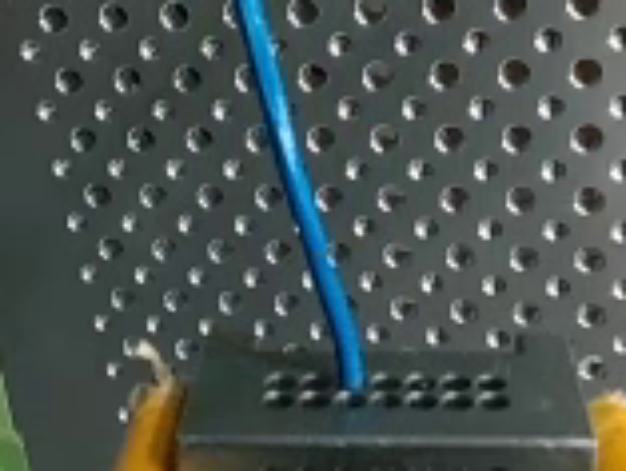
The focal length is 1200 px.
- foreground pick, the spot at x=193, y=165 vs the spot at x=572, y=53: The spot at x=572, y=53.
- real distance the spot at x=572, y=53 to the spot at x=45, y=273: 19.7 cm.
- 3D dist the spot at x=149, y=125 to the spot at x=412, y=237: 8.9 cm.
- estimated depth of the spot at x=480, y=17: 33.1 cm.
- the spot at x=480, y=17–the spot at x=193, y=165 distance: 10.5 cm.
